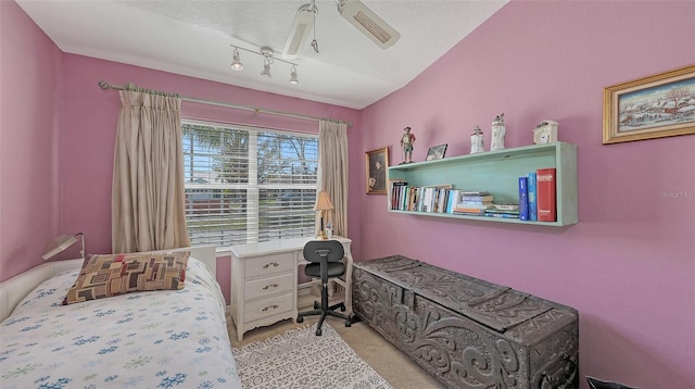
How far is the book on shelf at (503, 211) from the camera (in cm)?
169.6
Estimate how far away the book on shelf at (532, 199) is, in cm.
150.2
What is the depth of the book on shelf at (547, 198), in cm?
142.7
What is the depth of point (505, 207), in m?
1.69
